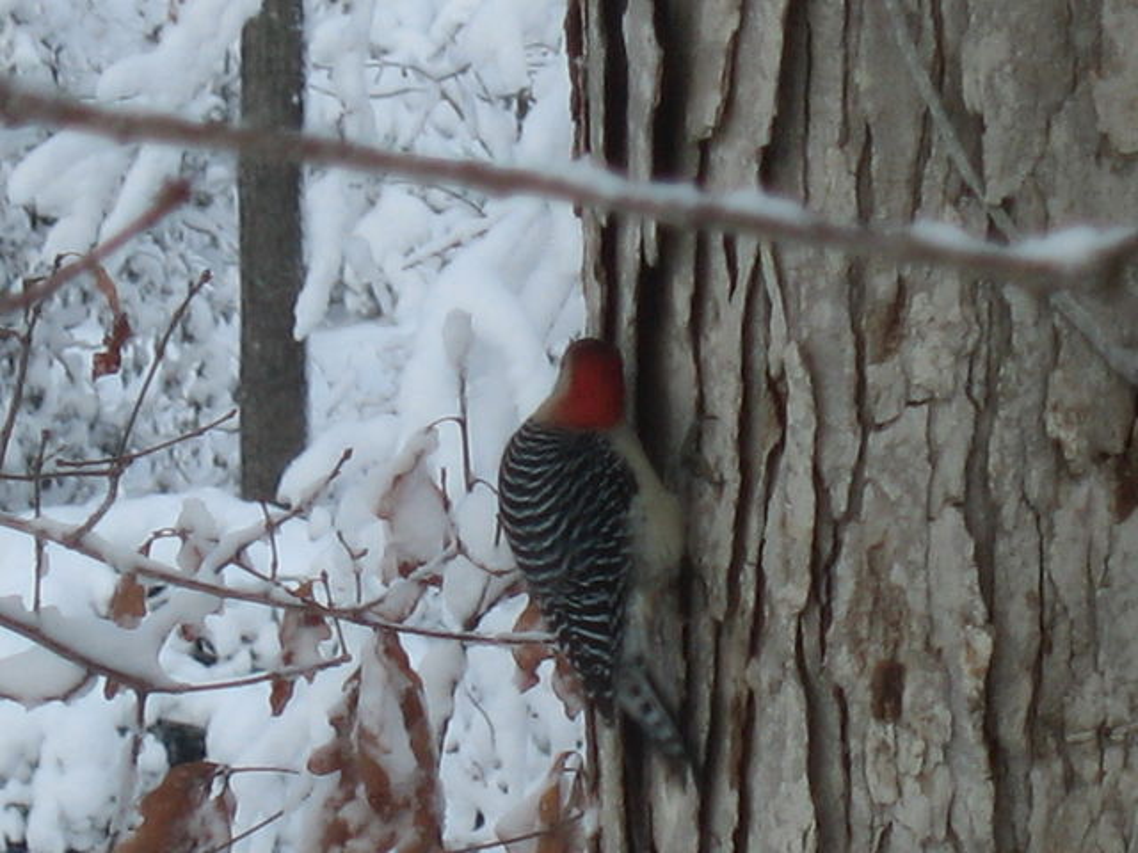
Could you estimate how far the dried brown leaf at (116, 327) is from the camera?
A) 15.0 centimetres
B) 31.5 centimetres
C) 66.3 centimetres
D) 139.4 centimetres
D
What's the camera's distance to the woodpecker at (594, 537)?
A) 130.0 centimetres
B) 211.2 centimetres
A
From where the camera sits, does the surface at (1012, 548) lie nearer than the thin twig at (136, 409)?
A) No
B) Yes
B
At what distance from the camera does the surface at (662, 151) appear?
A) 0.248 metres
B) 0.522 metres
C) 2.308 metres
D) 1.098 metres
D
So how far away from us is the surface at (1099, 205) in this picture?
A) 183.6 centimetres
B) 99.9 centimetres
B
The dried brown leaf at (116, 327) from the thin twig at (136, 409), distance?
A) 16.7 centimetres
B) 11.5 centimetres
A
